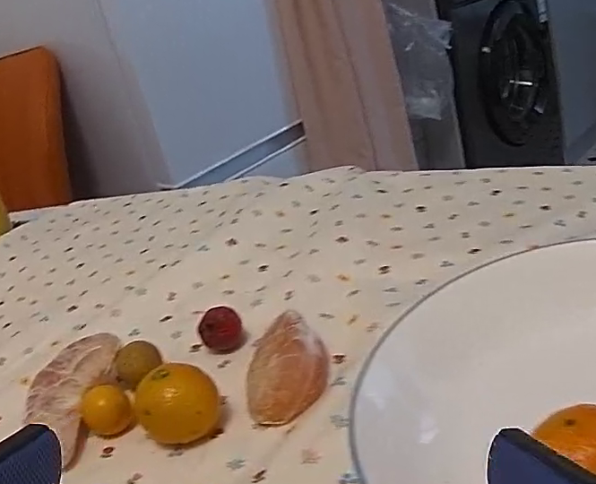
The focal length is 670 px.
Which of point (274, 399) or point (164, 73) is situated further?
point (164, 73)

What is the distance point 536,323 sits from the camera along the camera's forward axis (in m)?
0.28

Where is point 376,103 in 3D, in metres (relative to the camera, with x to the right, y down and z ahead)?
(0.161, -0.281, 1.335)

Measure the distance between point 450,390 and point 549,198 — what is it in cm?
22.4

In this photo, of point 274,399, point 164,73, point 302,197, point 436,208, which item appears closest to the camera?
point 274,399

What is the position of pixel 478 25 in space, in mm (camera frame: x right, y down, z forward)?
(474, -569, 1651)

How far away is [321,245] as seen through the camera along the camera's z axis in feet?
1.45

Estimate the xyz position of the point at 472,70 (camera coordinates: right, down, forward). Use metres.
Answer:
(0.455, -0.448, 1.663)

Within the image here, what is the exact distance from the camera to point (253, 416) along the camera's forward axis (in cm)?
30.0

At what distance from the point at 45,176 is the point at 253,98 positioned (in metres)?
0.40

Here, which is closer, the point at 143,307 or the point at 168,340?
the point at 168,340

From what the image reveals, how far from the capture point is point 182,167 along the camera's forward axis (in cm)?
112.9

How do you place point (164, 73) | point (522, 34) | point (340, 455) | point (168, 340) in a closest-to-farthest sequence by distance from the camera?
point (340, 455)
point (168, 340)
point (164, 73)
point (522, 34)

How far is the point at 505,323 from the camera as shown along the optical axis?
0.940 ft

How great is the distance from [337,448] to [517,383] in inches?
3.20

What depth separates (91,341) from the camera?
35.1 cm

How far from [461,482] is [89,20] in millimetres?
1032

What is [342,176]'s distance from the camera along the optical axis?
56.2cm

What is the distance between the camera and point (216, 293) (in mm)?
426

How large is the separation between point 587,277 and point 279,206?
0.27 meters

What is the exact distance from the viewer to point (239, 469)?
0.28 metres

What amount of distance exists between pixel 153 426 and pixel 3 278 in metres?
0.31
